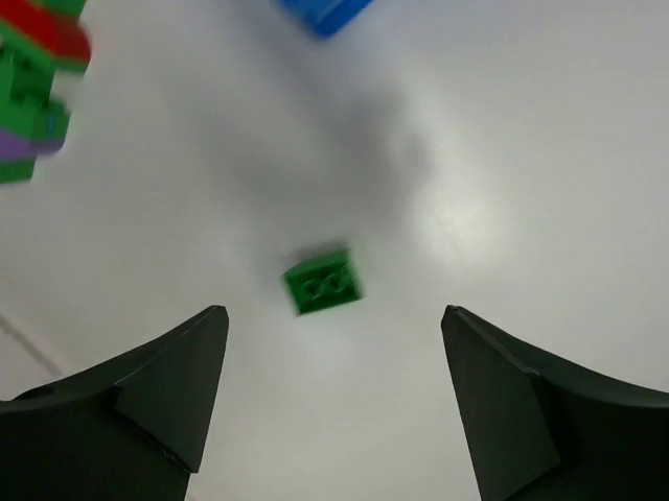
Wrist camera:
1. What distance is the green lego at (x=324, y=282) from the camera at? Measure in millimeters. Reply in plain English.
Maybe 272 mm.
